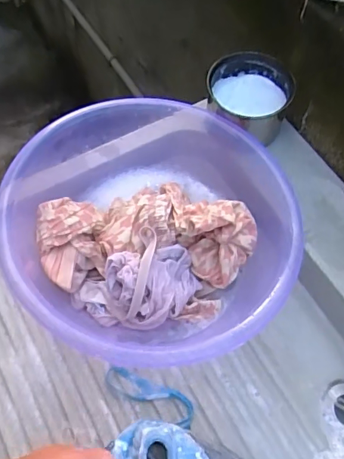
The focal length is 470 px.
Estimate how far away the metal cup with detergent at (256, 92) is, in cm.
61.0
